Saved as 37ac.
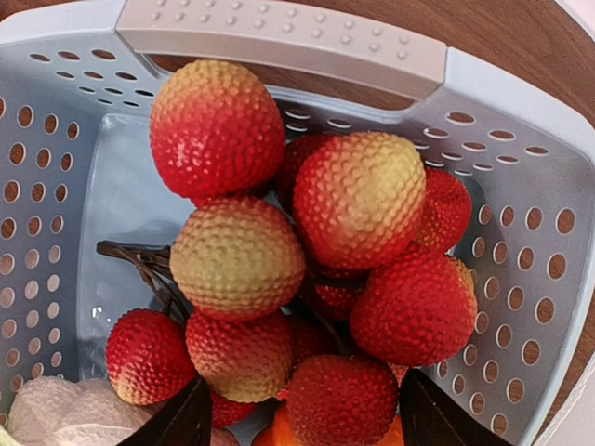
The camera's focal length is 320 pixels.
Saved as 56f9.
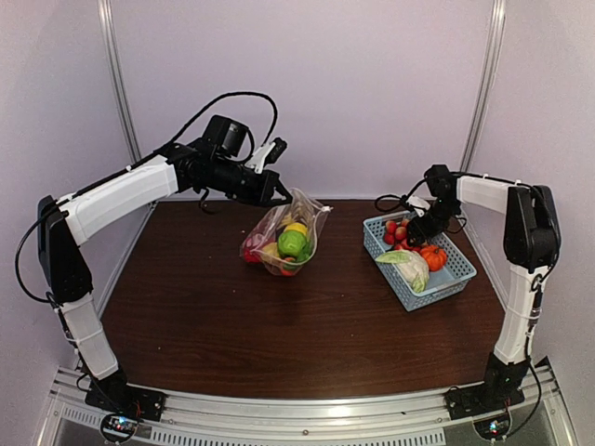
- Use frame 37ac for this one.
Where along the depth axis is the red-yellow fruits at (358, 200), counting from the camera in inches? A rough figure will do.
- 3 in
